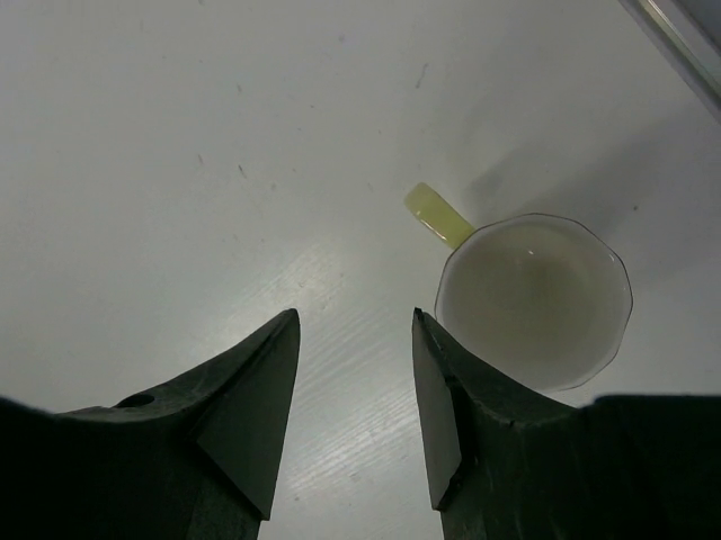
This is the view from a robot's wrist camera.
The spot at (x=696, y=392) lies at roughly 29.1 cm from the camera.
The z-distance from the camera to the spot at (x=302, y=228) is 33.5 cm.
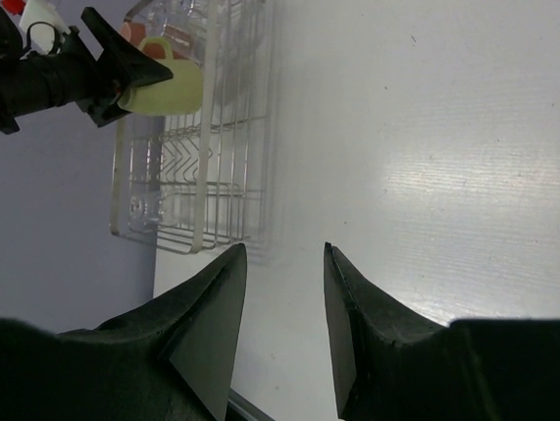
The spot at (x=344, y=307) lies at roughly 8.6 cm from the camera.
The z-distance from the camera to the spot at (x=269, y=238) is 54.9 cm.
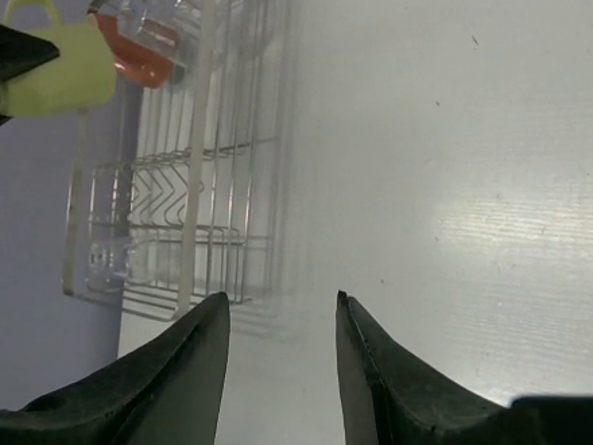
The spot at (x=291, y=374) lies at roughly 53.0 cm from the camera.
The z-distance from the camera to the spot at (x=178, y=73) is 75.5 cm.
